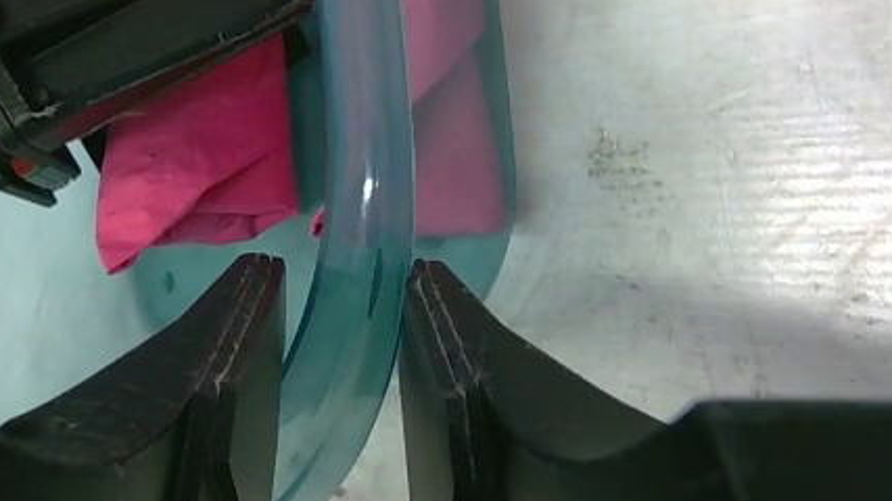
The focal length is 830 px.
**Question:** How far does the pink paper napkin seen at [197, 165] sit to either side of the jaws?
**Answer:** 1.5 inches to the left

**Question:** If the end effector travels 2 inches straight along where it's pointed, does it stop short of the pink paper napkin seen at [197, 165]?
**Answer:** yes

